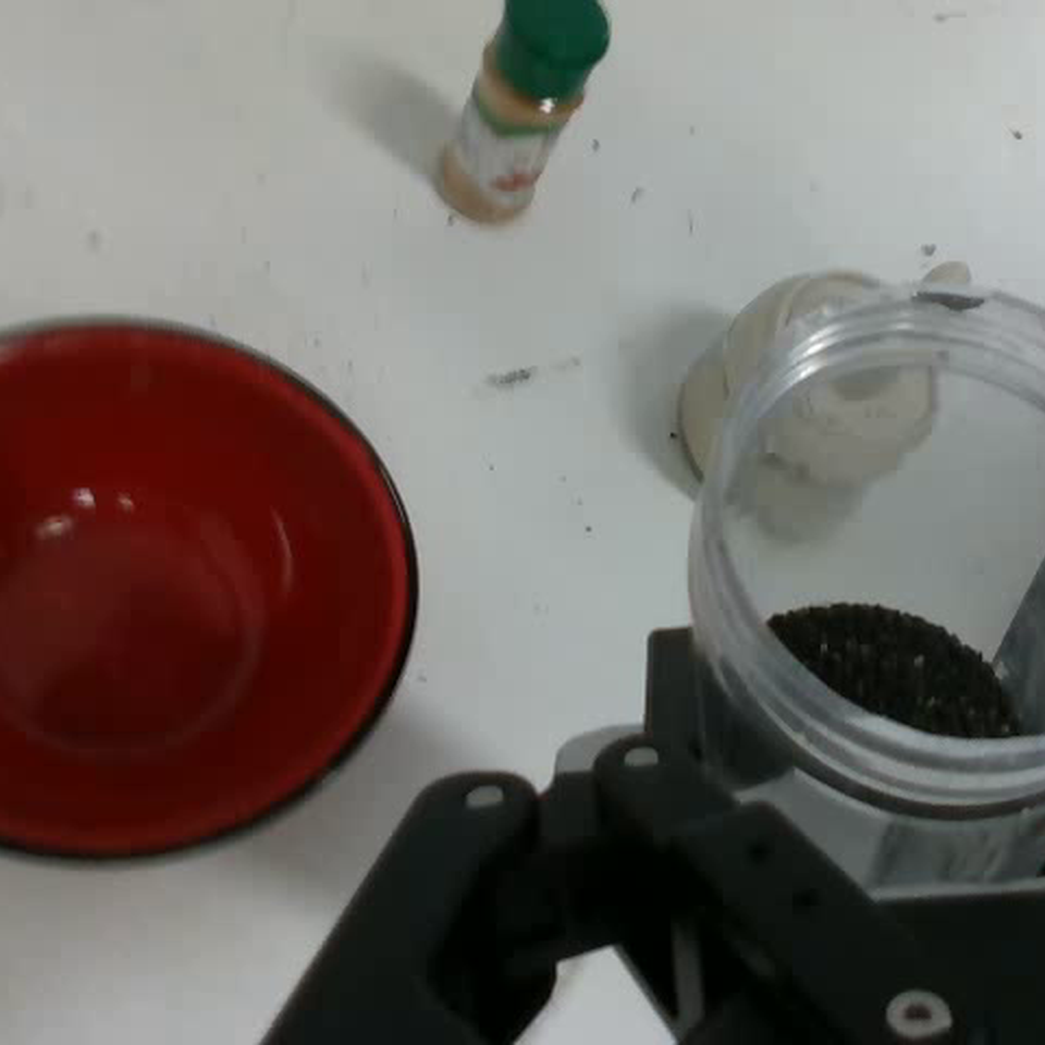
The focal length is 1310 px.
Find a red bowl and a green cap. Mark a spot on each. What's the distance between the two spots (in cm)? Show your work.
Red bowl: at (205, 560), depth ≈ 41.7 cm
Green cap: at (549, 42), depth ≈ 42.9 cm
Offset across the image ≈ 19.9 cm
Depth offset = 42.9 - 41.7 = 1.2 cm
Straight-line distance = √(offset across the image² + depth offset²) = √(19.9² + 1.2²) = 19.9 cm
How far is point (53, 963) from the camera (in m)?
0.38
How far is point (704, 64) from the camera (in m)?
0.59
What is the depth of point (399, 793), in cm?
42.8
